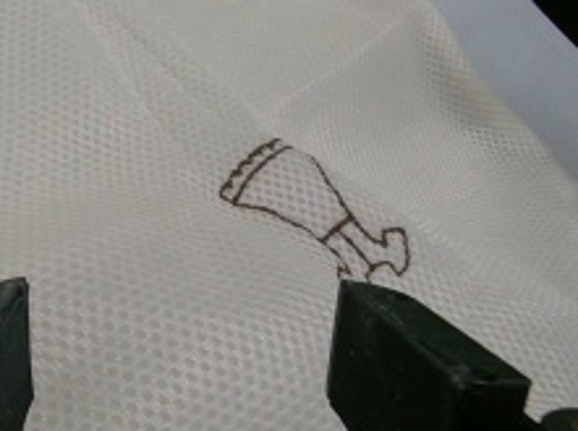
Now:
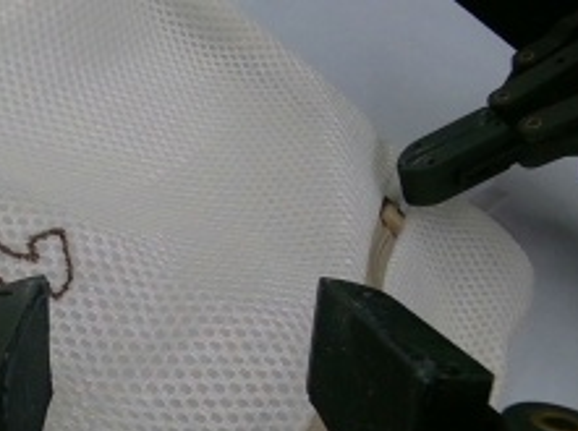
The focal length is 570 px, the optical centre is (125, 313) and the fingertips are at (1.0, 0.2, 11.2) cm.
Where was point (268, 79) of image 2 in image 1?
[513, 154]
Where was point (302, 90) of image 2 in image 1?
[540, 167]
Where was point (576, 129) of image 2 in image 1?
out of view
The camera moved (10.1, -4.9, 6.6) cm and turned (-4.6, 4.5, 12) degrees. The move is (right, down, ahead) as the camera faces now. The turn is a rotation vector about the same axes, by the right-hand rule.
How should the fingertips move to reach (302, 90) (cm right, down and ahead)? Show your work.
Same point in image 1: (540, 167)
Lens distortion: small
With the camera's turn undone = (540, 167) rotated by (4.6, -4.5, -12) degrees = (444, 48)
Shift in x = 444 - 302 = 142 px
Pixels from centre = 444 - 125 = 319 px
Depth = (focal length × move right - pixels from centre × move ahead) / shift = (570 × 10.1 - 319 × 6.6) / 142 = (5757 - 2105.4) / 142 = 3651.6 / 142 = 25.7 cm
Right of the camera = (x - centre x) × depth / focal length = (302 - 125) × 25.7 / 570 = 8.0 cm
Down from the camera = (y - centre y) × depth / focal length = (90 - 313) × 25.7 / 570 = -10.1 cm
From the fingertips = (right, down, depth) - fingertips = (8.0, -10.1, 25.7) - (1.0, 0.2, 11.2) = (7.0, -10.3, 14.5) cm
If I closed now, would that point be between the fingertips? no
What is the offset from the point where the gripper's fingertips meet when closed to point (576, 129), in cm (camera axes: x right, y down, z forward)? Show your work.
Same point in image 1: out of view, so can't triangulate
Depth ≈ 20.8 cm
Right of the camera ≈ 16.7 cm
Down from the camera ≈ -6.8 cm
From the fingertips = (right, down, depth) - fingertips = (16.7, -6.8, 20.8) - (1.0, 0.2, 11.2) = (15.7, -7.0, 9.6) cm
If I closed now, would that point be between the fingertips? no
